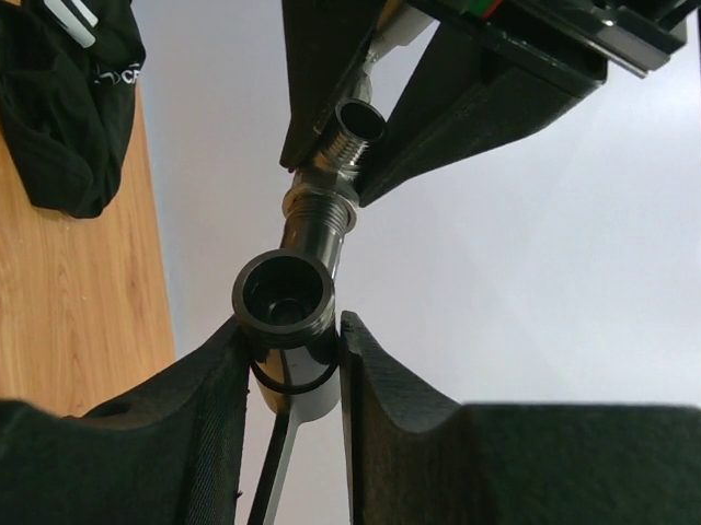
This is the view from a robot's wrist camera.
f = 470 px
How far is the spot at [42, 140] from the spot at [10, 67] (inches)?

2.2 in

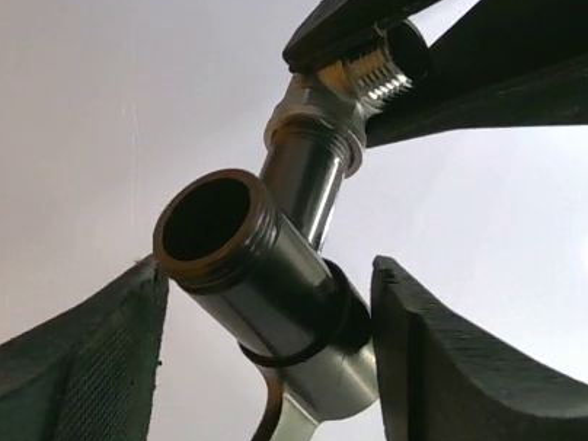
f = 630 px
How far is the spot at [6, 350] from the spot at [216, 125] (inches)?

26.4 in

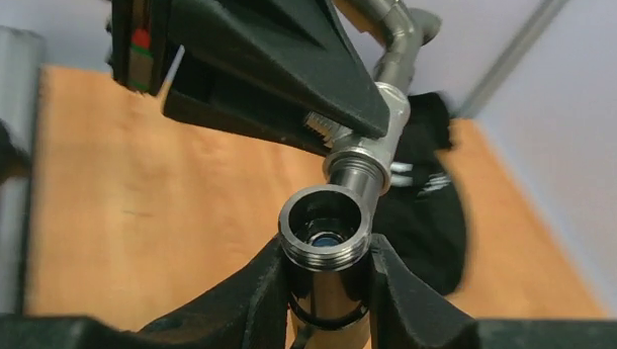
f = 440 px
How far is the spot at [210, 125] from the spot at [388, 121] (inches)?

2.8 in

